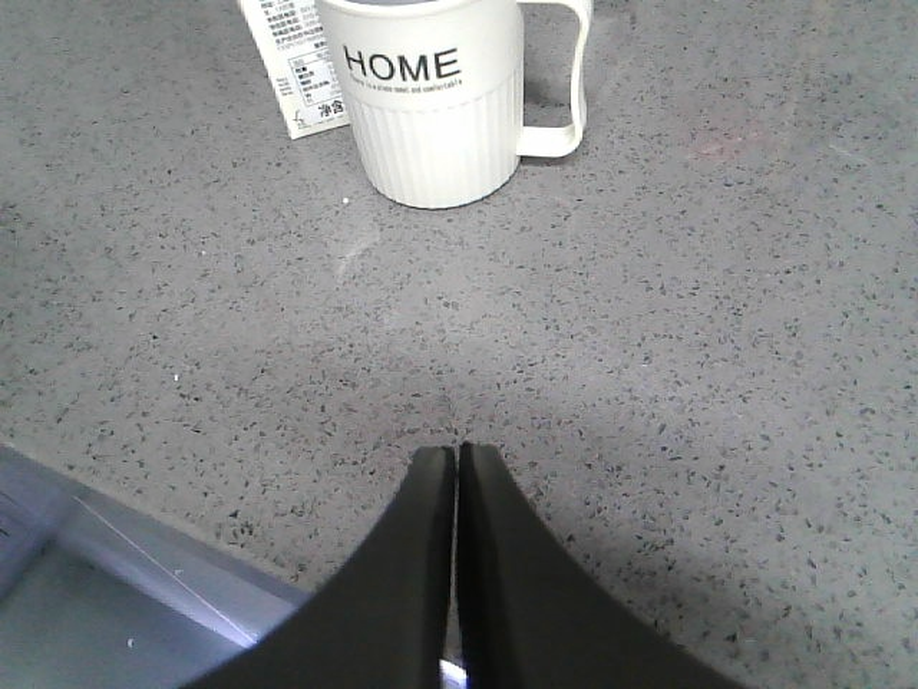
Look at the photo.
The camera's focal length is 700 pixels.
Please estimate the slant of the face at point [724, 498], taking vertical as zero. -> ~90 deg
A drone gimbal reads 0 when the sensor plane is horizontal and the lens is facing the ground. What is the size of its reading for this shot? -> ~37 deg
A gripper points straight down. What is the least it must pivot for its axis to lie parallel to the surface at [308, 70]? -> ~4 deg
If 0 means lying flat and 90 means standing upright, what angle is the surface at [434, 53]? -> ~89 deg
